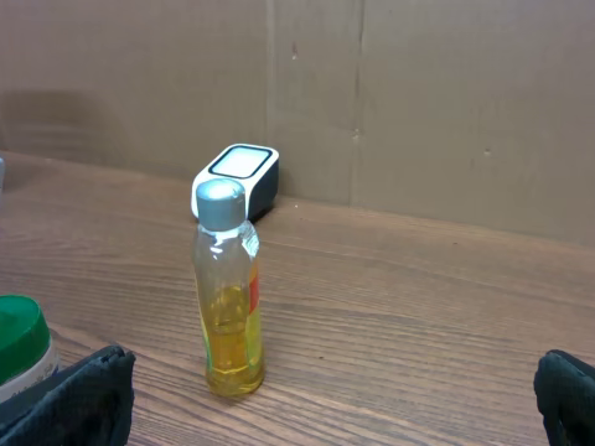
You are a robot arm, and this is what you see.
(1) If the silver cap at (x=220, y=192) had been mistakenly moved to exactly where the green-lidded jar is, which way would it need to go back in the image, left or right? Format: JSON
Solution: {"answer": "right"}
(2) If one person said the green-lidded jar is left of the bottle at (x=226, y=239) and another said the bottle at (x=226, y=239) is left of the green-lidded jar, which claim would be right, the second claim or the first claim? Format: JSON
Solution: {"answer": "the first claim"}
(3) Looking through the wrist camera, on which side of the gripper would you not find the bottle at (x=226, y=239): left or right? Format: JSON
Solution: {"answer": "right"}
(4) If a scanner read this picture from top to bottom, which of the silver cap at (x=220, y=192) or the green-lidded jar would get scanned first? Format: JSON
Solution: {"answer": "the silver cap"}
